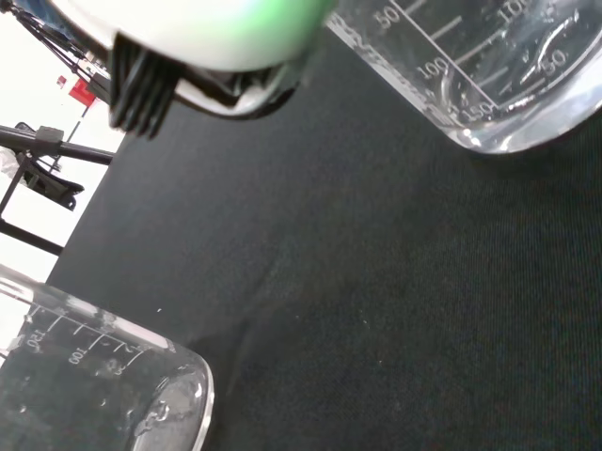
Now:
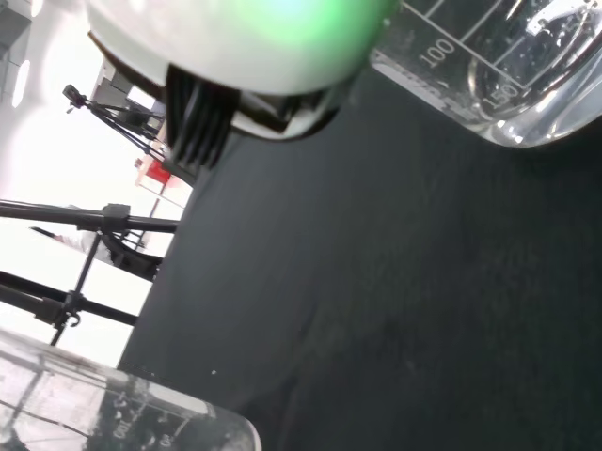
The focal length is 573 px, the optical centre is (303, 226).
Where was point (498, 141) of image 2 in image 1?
[464, 144]
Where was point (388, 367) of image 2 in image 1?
[343, 322]
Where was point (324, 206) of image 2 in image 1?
[286, 169]
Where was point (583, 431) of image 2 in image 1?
[506, 385]
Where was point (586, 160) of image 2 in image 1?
[534, 173]
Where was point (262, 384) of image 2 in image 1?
[215, 325]
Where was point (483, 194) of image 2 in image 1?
[442, 185]
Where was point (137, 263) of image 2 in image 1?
[53, 187]
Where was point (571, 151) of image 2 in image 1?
[522, 164]
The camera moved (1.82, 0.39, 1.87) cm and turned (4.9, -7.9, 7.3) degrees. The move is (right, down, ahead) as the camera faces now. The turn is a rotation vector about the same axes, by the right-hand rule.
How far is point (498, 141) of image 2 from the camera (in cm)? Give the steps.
Same point in image 1: (464, 144)
Lens distortion: small
Corrected for the turn = (464, 144) rotated by (-4.9, 7.9, -7.3) degrees = (542, 165)
Disparity in x = 542 - 498 = 44 px
Pixels from centre = 542 - 303 = 239 px
Depth = (focal length · move right - pixels from centre · move ahead) / disparity = (573 · 1.82 - 239 · 1.87) / 44 = (1042.86 - 446.93) / 44 = 595.93 / 44 = 13.5 cm
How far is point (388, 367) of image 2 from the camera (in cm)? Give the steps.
Same point in image 1: (343, 322)
Lens distortion: small
Corrected for the turn = (343, 322) rotated by (-4.9, 7.9, -7.3) degrees = (441, 364)
Disparity in x = 441 - 388 = 53 px
Pixels from centre = 441 - 303 = 138 px
Depth = (focal length · move right - pixels from centre · move ahead) / disparity = (573 · 1.82 - 138 · 1.87) / 53 = (1042.86 - 258.06) / 53 = 784.8 / 53 = 14.8 cm
